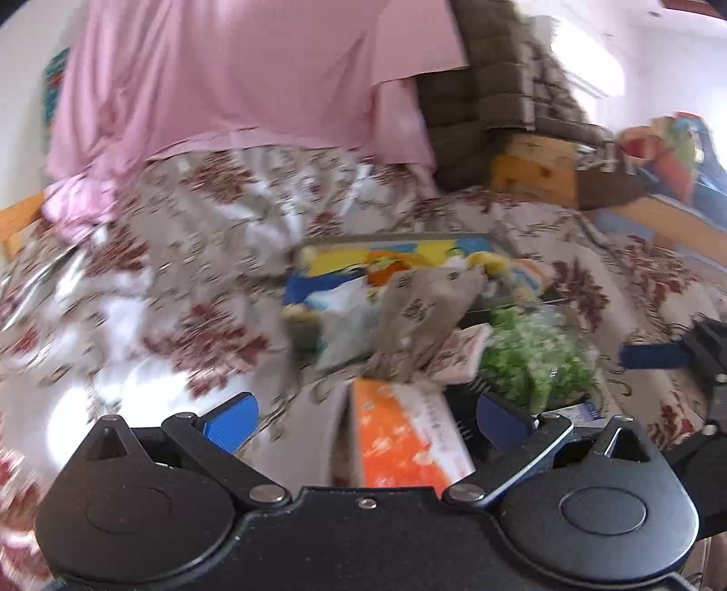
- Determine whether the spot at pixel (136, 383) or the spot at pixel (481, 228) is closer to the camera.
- The spot at pixel (136, 383).
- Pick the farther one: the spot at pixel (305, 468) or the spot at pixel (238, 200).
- The spot at pixel (238, 200).
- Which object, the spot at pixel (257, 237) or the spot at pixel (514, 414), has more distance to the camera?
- The spot at pixel (257, 237).
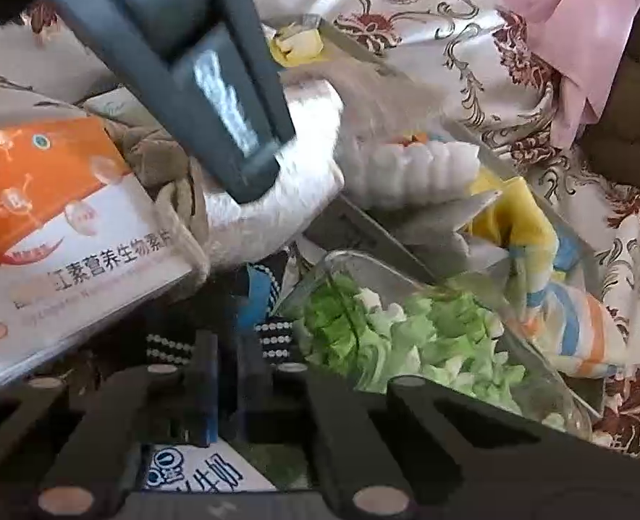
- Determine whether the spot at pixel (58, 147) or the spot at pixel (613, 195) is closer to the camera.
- The spot at pixel (58, 147).
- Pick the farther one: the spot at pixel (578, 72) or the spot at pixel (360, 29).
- The spot at pixel (578, 72).
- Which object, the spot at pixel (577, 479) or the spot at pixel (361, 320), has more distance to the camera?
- The spot at pixel (361, 320).
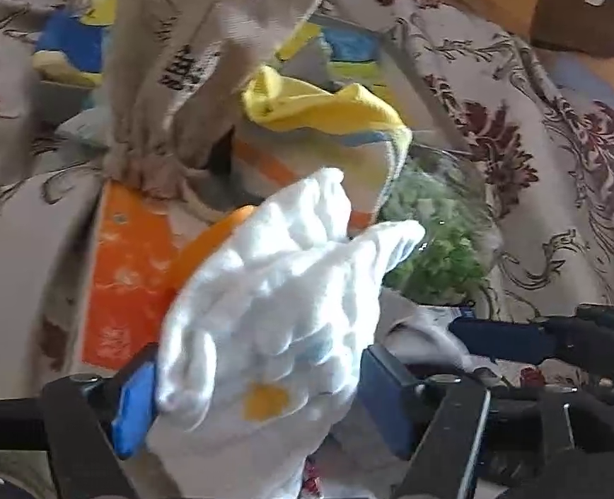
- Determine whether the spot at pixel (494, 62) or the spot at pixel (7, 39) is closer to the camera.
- The spot at pixel (7, 39).
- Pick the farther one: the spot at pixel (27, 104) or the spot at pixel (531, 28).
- The spot at pixel (531, 28).
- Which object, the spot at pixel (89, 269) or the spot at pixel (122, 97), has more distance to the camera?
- The spot at pixel (122, 97).
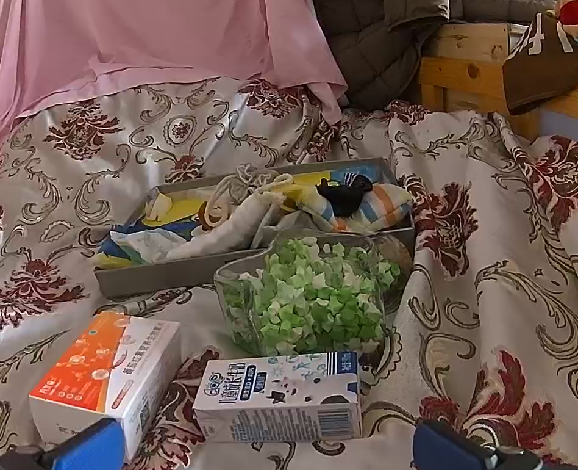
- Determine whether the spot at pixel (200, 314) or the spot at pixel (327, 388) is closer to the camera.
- The spot at pixel (327, 388).
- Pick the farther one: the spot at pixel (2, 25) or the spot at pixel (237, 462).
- The spot at pixel (2, 25).
